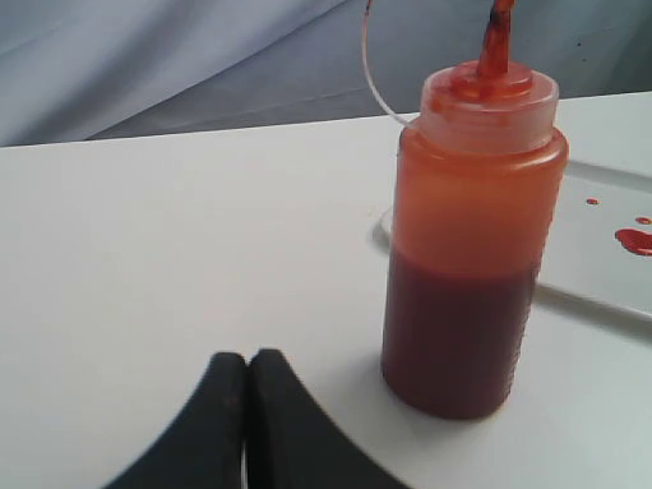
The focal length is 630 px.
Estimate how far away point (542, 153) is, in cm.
26.8
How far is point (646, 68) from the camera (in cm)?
134.4
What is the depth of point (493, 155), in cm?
26.6
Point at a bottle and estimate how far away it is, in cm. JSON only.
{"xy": [484, 153], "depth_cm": 26.7}
